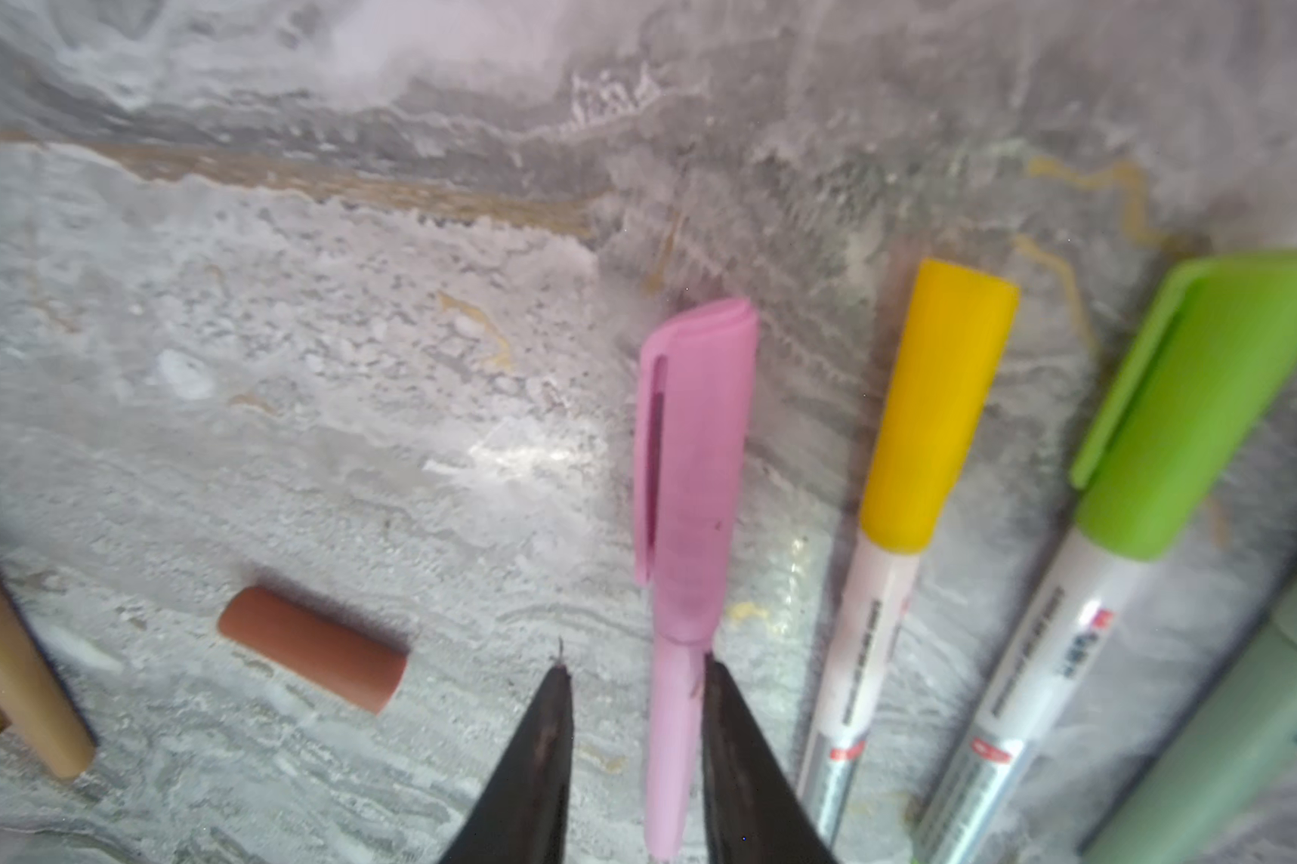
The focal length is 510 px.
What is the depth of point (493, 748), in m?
0.138
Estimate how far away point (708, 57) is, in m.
0.065
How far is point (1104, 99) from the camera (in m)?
0.061
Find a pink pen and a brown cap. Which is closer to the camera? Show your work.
Pink pen: at (692, 560), depth ≈ 8.7 cm
Brown cap: at (319, 649), depth ≈ 11.7 cm
Compare the depths: 8.7 < 11.7
Answer: pink pen
